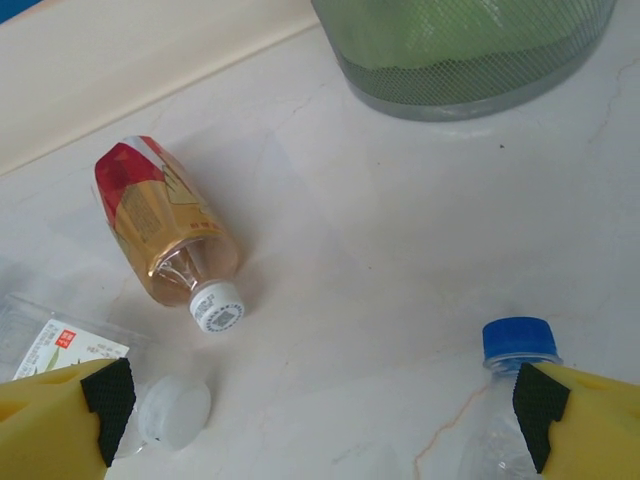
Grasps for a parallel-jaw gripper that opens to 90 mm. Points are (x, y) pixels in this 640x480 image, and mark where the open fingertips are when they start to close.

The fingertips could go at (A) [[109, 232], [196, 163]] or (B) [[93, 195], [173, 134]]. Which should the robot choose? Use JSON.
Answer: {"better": "A", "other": "slips"}

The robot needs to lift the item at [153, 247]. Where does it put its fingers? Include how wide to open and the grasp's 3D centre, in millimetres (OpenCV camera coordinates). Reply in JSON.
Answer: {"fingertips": [[125, 270], [218, 193]], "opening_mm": 89, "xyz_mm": [-107, -6, 289]}

